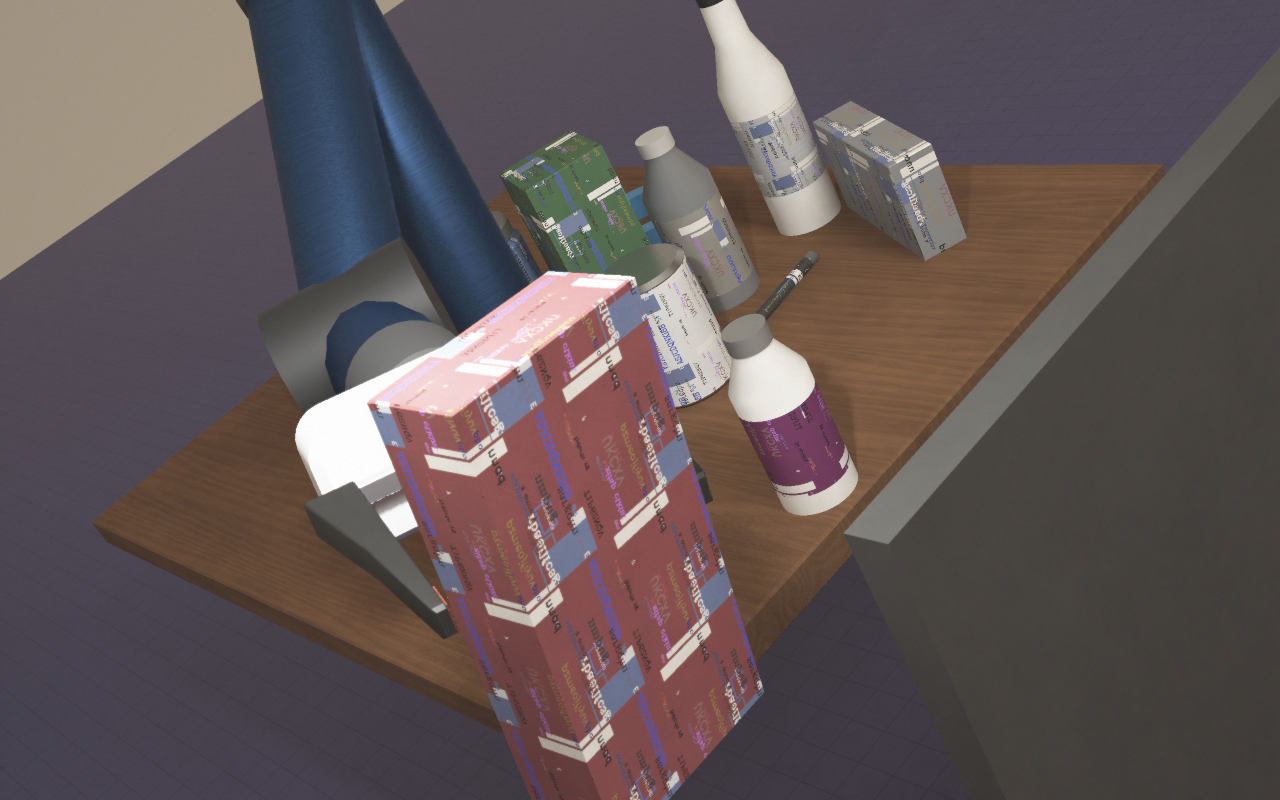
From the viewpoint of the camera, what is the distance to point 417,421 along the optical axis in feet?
1.48

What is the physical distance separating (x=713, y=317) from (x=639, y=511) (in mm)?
682

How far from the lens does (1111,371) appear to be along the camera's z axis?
57.7 centimetres

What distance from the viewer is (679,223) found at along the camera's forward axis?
1.25 meters

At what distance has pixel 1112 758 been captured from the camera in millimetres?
608

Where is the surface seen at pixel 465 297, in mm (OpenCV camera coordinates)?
(-103, -60, 904)

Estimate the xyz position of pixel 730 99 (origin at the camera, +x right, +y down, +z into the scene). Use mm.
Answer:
(76, -252, 1286)

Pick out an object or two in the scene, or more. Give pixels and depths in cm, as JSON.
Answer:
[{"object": "box", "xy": [890, 179], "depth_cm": 117.8}]

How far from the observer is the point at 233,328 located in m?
3.75

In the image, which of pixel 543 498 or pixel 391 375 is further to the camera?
pixel 391 375

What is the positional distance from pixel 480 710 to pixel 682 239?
1.451ft

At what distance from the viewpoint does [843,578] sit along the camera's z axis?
1.95 m

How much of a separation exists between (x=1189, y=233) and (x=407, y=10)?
5.55 meters

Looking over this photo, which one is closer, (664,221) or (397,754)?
(664,221)

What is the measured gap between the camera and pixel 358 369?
2.168 ft

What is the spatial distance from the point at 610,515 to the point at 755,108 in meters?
0.84

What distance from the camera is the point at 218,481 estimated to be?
145.3 cm
